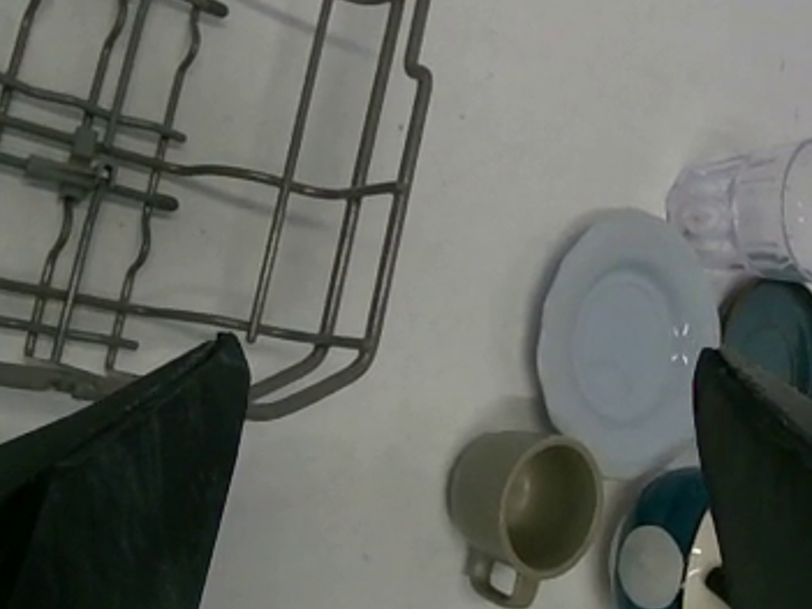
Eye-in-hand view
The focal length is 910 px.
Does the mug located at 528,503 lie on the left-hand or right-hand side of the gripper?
I'd say right.
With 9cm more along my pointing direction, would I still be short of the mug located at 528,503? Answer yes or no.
Yes.
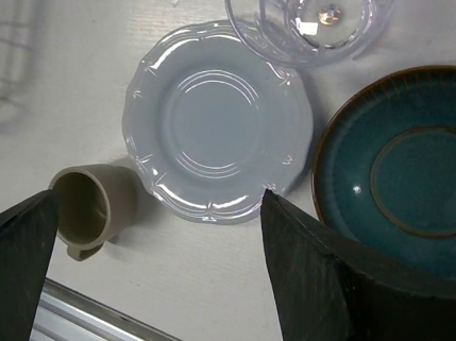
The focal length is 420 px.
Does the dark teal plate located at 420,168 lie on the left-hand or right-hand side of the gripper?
I'd say right.
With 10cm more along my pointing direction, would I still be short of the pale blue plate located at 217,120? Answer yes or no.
Yes.
